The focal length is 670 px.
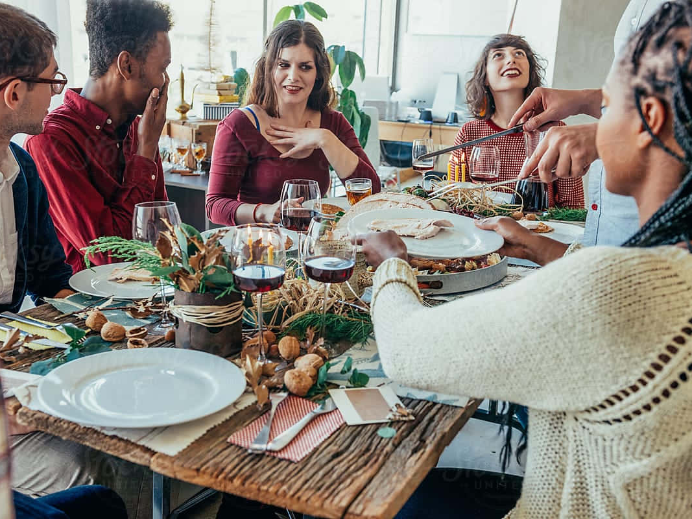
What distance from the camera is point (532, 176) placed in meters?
2.36

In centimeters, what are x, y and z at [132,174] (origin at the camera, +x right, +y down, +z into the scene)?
(-70, -28, 218)

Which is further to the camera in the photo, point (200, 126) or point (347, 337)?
point (200, 126)

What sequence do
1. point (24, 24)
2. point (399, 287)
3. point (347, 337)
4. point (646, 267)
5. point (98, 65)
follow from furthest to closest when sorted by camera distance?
point (98, 65), point (24, 24), point (347, 337), point (399, 287), point (646, 267)

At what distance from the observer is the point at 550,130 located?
1.59m

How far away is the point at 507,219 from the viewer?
1543 mm

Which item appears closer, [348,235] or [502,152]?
[348,235]

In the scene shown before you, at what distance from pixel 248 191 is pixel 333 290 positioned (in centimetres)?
139

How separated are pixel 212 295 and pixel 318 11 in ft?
12.4

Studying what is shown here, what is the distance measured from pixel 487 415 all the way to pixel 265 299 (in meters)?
1.29

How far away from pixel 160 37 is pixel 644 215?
1.88 meters

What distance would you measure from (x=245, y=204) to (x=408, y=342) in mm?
1649

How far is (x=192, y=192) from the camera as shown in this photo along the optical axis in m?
3.58

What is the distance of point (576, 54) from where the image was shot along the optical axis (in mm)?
4417

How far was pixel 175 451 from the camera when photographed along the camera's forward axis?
2.84 feet

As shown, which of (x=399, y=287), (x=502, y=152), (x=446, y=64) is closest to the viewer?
(x=399, y=287)

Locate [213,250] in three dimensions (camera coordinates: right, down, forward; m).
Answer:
(-0.22, -0.02, 1.13)

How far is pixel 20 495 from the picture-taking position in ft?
3.14

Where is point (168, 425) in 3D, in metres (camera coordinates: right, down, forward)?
(-0.24, 0.23, 0.92)

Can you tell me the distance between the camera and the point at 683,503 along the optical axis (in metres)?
0.88

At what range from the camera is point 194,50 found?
4.51 m

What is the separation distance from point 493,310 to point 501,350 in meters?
0.05

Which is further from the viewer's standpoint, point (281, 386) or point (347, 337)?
point (347, 337)
